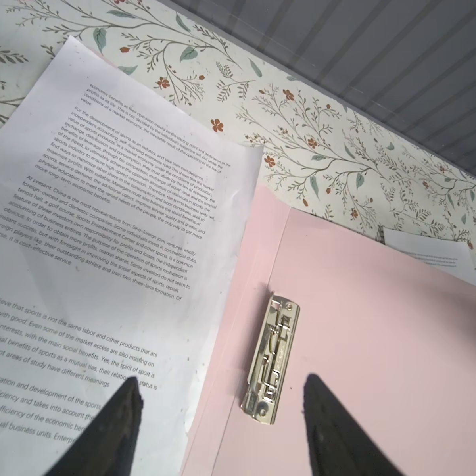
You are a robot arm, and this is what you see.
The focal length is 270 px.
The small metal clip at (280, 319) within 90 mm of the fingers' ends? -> No
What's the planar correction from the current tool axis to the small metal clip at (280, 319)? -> 56 mm to the right and 82 mm down
